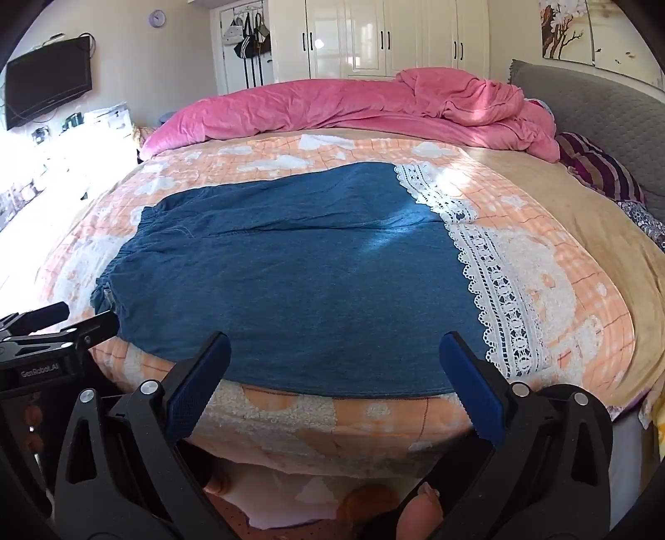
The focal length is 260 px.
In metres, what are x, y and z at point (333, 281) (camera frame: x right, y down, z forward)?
(0.001, 0.016, 0.244)

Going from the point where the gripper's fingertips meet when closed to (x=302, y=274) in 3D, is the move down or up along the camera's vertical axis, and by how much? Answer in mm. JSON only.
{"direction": "up", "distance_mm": 27}

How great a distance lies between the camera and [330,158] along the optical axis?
0.531m

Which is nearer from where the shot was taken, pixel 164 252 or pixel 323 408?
pixel 323 408

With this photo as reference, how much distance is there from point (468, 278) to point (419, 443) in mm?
166

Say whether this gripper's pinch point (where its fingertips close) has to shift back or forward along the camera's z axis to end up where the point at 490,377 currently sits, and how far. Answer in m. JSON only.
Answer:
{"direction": "back", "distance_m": 0.061}

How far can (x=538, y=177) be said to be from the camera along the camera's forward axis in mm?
525

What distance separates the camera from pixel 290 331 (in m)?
0.206

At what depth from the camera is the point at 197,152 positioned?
701 millimetres

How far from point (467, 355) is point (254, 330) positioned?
0.565 feet

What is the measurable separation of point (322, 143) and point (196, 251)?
1.497ft

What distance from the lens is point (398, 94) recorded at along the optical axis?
783 mm

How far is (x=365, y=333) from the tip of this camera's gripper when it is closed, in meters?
0.080

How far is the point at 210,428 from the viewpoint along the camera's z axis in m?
0.186

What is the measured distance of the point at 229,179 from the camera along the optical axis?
0.490 meters

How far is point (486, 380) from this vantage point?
6.7cm

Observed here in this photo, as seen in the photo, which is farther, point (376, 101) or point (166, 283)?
point (376, 101)

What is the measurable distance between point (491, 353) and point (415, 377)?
0.228 feet

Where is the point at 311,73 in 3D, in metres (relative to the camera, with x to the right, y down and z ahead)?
(-0.225, -2.037, 2.160)

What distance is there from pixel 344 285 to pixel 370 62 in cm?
282.0

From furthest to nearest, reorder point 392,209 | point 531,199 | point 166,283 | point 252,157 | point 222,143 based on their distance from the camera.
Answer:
point 222,143, point 252,157, point 531,199, point 392,209, point 166,283

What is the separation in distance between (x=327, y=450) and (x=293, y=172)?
47.0 cm

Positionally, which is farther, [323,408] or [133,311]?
[133,311]

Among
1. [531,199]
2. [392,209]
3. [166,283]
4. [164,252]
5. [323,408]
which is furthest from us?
[531,199]

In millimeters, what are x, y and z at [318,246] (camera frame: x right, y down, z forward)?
(-15, -20, 282)

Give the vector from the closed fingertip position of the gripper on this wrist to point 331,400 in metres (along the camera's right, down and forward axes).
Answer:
(-0.002, 0.069, 0.051)

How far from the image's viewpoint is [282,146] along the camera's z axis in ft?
2.095
